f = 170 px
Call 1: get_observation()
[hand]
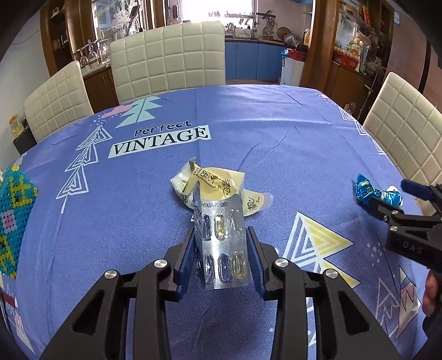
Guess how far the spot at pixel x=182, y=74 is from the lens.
In this image, the depth of the spot at pixel x=182, y=74 is roughly 46.1 centimeters.

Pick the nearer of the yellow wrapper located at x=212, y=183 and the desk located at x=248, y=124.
Comparing the yellow wrapper located at x=212, y=183 and the desk located at x=248, y=124, the smaller distance from the camera belongs to the yellow wrapper.

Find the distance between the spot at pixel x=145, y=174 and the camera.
In camera coordinates, the spot at pixel x=145, y=174 has a depth of 20.2 centimeters.

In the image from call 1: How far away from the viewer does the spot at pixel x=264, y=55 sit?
From the lens, the spot at pixel x=264, y=55 is about 213.9 centimeters away.

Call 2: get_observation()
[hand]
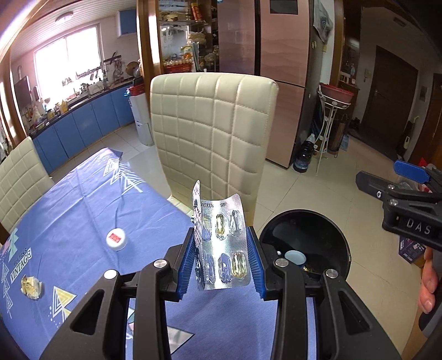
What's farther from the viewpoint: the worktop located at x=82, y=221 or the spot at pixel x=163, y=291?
Between the worktop located at x=82, y=221 and the spot at pixel x=163, y=291, the more distant from the lens is the worktop located at x=82, y=221.

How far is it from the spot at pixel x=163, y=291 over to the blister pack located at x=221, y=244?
As the crow flies, the spot at pixel x=163, y=291 to the blister pack located at x=221, y=244 is 6.5 centimeters.

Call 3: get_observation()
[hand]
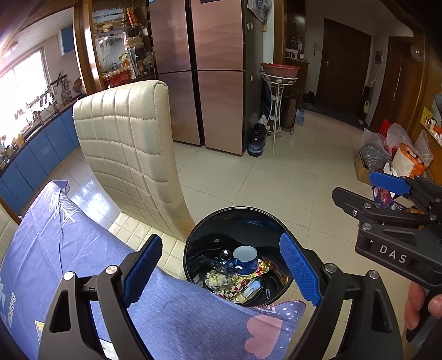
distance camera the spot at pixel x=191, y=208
The depth at the spot at pixel x=191, y=208 is 122.6 centimeters.

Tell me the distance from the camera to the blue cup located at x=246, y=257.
Seen from the camera, the blue cup located at x=246, y=257 lies at a depth of 44.2 centimeters.

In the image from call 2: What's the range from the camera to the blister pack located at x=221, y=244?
Looking through the camera, the blister pack located at x=221, y=244 is about 12.0 centimeters away.

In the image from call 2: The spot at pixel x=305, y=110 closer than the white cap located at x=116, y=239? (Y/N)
N.

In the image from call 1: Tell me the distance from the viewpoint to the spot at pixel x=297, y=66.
The camera is separated from the spot at pixel x=297, y=66 by 136.2 centimeters.

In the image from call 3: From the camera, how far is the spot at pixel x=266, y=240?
The picture puts the spot at pixel x=266, y=240 at a depth of 42.8 centimeters.

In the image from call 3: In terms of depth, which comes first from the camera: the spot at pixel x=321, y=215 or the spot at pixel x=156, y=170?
Comparing the spot at pixel x=321, y=215 with the spot at pixel x=156, y=170, the nearer to the camera is the spot at pixel x=156, y=170.

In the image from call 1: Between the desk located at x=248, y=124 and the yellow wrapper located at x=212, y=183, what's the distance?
The distance separating the desk located at x=248, y=124 and the yellow wrapper located at x=212, y=183 is roughly 15.0 centimeters.

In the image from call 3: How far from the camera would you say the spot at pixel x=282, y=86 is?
From the look of it, the spot at pixel x=282, y=86 is 130.2 centimeters from the camera.

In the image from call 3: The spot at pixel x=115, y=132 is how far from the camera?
The camera is separated from the spot at pixel x=115, y=132 by 31.2 centimeters.

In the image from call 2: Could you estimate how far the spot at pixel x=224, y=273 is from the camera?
In camera coordinates, the spot at pixel x=224, y=273 has a depth of 10.8 centimeters.

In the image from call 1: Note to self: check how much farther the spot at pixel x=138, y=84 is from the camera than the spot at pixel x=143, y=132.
The front-to-back separation from the spot at pixel x=143, y=132 back to the spot at pixel x=138, y=84 is 19.4 centimeters.

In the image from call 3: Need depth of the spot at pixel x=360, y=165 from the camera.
The z-distance from the camera to the spot at pixel x=360, y=165 is 132.7 centimeters.

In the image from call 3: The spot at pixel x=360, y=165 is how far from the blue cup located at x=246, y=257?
The blue cup located at x=246, y=257 and the spot at pixel x=360, y=165 sit about 170.8 centimeters from each other.

